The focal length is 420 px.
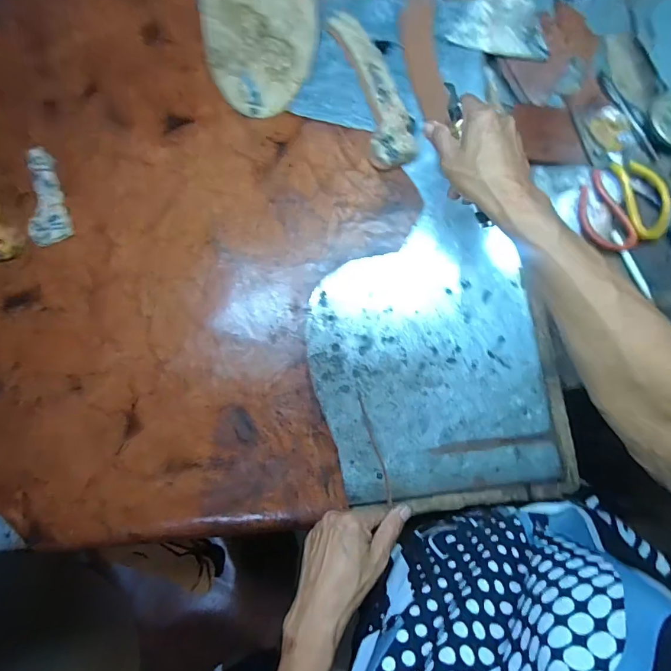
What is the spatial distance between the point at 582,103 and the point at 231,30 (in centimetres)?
44.5

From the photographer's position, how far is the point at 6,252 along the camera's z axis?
0.60m

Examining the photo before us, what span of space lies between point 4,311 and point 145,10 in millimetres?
426

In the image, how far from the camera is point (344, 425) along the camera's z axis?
1.668 ft

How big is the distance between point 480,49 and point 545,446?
483 millimetres

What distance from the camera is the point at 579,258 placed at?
1.072 ft

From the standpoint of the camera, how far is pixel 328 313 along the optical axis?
52.0 cm

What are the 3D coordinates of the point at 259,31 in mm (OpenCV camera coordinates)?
(-92, -379, 544)

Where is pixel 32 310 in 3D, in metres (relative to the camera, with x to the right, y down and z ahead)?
(-0.387, -0.032, 0.583)

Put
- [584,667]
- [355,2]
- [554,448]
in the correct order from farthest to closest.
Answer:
1. [355,2]
2. [554,448]
3. [584,667]

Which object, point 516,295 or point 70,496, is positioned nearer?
point 516,295

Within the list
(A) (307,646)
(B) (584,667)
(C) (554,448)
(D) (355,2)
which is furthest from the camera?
(D) (355,2)

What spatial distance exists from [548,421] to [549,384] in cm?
4.1

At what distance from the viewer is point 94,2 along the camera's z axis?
0.57 metres

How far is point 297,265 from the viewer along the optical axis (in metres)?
0.53

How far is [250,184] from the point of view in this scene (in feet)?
1.80

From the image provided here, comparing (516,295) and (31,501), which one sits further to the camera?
(31,501)

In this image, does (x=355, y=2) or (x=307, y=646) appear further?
(x=355, y=2)

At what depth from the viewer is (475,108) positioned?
378mm

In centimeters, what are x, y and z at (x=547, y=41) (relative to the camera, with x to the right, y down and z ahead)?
(26.2, -36.0, 50.4)

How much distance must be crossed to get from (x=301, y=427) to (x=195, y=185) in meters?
0.33

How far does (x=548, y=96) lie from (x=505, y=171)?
243mm

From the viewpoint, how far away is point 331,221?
52.8 cm
